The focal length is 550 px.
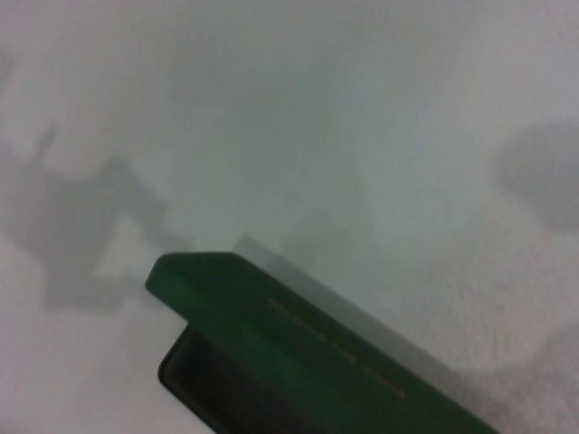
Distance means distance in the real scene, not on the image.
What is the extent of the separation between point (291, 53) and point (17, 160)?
0.216 meters

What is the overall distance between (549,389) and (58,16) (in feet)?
1.366

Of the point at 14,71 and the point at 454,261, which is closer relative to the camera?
the point at 454,261

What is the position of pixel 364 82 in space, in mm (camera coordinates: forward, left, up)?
(325, -40, 80)

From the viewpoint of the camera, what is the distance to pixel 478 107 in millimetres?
301

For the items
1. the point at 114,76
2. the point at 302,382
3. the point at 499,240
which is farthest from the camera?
the point at 114,76

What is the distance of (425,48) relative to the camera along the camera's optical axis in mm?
319

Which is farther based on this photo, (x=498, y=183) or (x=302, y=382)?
(x=498, y=183)

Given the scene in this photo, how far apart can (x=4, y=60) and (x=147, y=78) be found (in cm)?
14.4

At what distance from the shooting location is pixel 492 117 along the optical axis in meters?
0.297

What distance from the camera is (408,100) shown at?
0.314 m

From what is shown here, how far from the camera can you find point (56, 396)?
1.069 feet

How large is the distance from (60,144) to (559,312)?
33.4 centimetres

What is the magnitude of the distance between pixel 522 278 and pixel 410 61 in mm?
138

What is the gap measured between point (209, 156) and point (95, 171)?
0.276 ft

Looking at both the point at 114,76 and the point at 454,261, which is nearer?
the point at 454,261

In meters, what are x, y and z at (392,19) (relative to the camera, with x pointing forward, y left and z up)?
(0.334, -0.058, 0.121)

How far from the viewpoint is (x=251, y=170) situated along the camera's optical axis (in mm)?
336

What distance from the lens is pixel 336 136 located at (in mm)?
328

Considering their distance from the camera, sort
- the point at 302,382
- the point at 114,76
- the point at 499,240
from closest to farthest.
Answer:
the point at 302,382 → the point at 499,240 → the point at 114,76

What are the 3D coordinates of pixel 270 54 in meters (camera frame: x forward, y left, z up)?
(0.349, 0.016, 0.104)

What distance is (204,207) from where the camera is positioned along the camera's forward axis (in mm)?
336

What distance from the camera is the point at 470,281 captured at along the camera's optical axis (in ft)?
0.904
